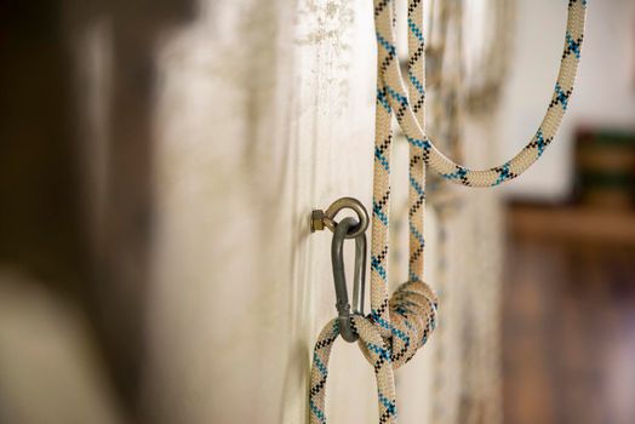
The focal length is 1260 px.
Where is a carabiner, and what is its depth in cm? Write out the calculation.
Location: (342, 276)
Edge pixels: (348, 217), (349, 341)
Size in pixels = √((349 - 348)² + (341 - 217)²) = 124 px
Actual size ≈ 7.8 cm
Distance from the camera = focal length × actual size / size in pixels = 1260 × 7.8 / 124 = 79.3 cm
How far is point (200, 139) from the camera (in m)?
0.66
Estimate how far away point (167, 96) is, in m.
0.63
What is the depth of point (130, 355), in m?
0.62
